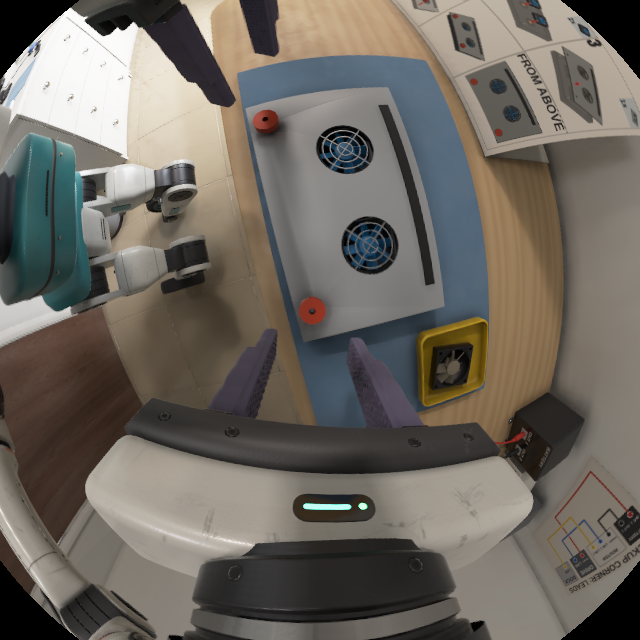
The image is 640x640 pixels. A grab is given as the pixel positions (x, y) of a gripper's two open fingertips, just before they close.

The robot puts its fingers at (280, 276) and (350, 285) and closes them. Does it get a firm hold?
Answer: No

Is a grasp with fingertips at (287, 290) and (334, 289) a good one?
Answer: No

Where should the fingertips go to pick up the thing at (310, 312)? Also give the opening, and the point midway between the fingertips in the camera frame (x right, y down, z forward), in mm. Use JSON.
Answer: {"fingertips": [[289, 309], [334, 307]], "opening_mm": 47, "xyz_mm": [-8, -12, 249]}

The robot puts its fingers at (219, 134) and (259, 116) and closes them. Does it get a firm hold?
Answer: No

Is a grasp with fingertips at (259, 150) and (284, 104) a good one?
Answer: Yes

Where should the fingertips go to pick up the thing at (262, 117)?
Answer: [[245, 132], [288, 118]]

